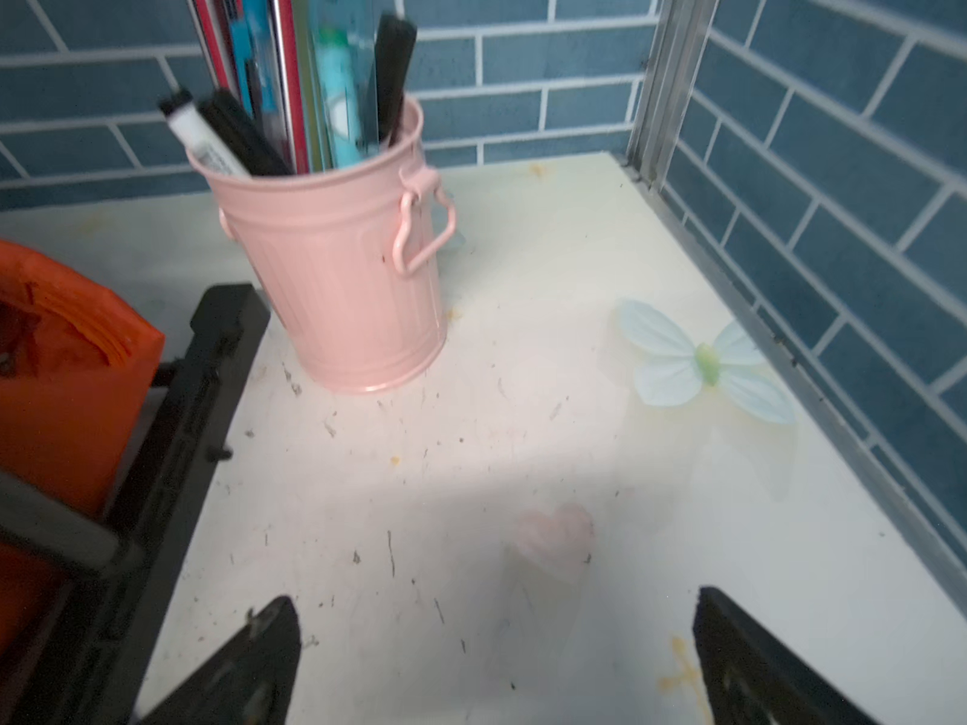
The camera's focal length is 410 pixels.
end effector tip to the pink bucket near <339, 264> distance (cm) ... 13.6
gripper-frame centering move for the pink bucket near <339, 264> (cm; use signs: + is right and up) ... [-6.3, 5.0]
